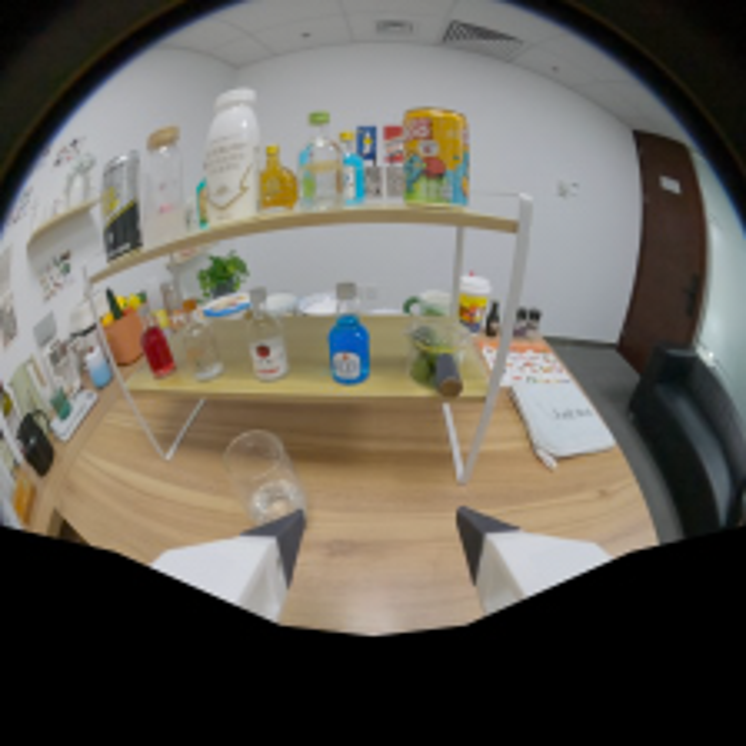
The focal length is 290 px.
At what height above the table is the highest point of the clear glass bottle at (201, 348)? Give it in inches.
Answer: 9.8 inches
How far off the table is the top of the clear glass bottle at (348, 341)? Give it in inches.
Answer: 9.9 inches
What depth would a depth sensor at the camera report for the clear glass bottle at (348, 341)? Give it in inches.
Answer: 10.6 inches
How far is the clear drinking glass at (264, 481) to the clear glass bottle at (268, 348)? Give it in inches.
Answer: 5.1 inches
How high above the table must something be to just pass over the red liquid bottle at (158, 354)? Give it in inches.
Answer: 9.4 inches
